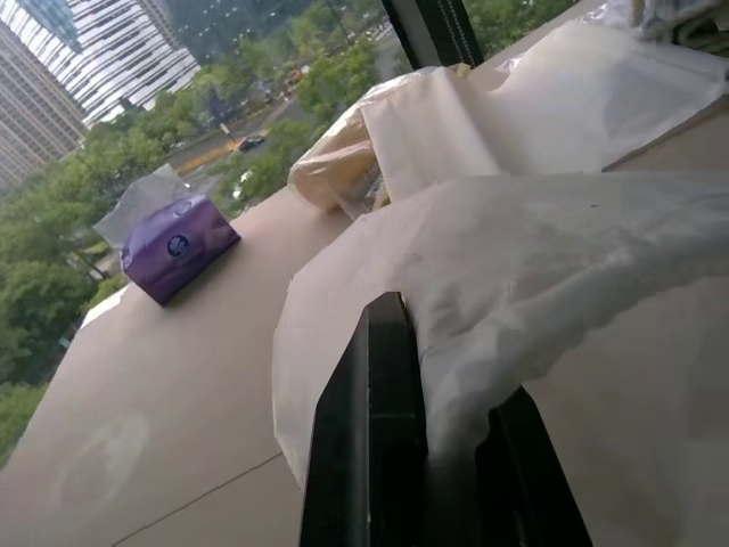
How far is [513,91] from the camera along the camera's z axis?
0.408 meters

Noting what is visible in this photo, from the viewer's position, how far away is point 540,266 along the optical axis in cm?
7.5

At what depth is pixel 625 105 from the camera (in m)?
0.324

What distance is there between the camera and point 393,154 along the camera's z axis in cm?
35.8

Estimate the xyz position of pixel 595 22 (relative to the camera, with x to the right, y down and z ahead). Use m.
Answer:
(0.216, -0.237, 0.412)

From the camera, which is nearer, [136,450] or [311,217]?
[136,450]

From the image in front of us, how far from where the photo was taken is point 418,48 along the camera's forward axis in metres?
0.815

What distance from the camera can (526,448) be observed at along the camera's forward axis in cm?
6.1

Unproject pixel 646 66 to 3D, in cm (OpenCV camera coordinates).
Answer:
(21.4, -15.9, 33.4)

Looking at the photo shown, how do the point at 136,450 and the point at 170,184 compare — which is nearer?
the point at 136,450

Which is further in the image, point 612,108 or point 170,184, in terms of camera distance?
point 170,184

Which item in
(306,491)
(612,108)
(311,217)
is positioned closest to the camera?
(306,491)

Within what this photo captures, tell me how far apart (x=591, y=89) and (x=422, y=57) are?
0.540 m

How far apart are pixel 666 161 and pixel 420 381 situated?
0.288 m

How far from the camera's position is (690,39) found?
0.330 m

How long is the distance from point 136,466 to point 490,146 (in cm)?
34.5

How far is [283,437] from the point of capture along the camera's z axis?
13.5 centimetres

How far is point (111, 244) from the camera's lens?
20.32 inches

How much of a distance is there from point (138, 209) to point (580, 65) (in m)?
0.485

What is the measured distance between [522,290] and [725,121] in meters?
0.300

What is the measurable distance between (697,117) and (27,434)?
0.653 m

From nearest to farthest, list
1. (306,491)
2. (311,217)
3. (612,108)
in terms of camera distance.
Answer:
(306,491)
(612,108)
(311,217)

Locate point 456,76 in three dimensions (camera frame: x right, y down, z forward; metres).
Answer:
(0.082, -0.176, 0.393)
